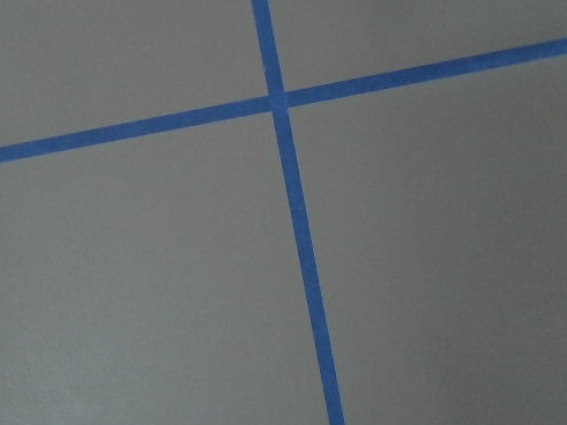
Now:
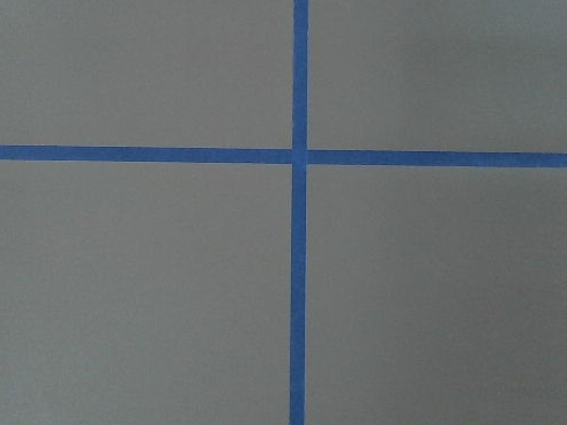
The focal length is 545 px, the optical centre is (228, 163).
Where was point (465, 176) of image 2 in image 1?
[461, 85]
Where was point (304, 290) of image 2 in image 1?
[310, 238]
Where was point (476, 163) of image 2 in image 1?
[471, 69]
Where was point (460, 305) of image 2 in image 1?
[475, 222]
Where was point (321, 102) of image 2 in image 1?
[290, 37]
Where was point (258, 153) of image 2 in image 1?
[233, 106]
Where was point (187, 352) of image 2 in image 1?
[204, 321]
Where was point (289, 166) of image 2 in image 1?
[269, 114]
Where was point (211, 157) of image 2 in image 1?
[186, 121]
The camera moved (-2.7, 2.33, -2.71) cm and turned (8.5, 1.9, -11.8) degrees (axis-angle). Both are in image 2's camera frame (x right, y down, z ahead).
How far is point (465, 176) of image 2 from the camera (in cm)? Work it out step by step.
In image 1: (461, 85)
Lens distortion: small
Corrected for the turn = (461, 85) rotated by (-8.5, -1.9, 11.8) degrees = (442, 213)
Disparity in y = 213 - 176 = 37 px
Pixels from centre = 213 - 163 = 50 px
Depth = (focal length * move down - pixels from centre * move ahead) / disparity = (545 * 2.33 - 50 * (-2.71)) / 37 = (1269.85 - (-135.5)) / 37 = 1405.35 / 37 = 38.0 cm
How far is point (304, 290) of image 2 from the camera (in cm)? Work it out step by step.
In image 1: (310, 238)
Lens distortion: small
Corrected for the turn = (310, 238) rotated by (-8.5, -1.9, 11.8) degrees = (268, 336)
Disparity in y = 336 - 290 = 46 px
Pixels from centre = 336 - 163 = 173 px
Depth = (focal length * move down - pixels from centre * move ahead) / disparity = (545 * 2.33 - 173 * (-2.71)) / 46 = (1269.85 - (-468.83)) / 46 = 1738.68 / 46 = 37.8 cm
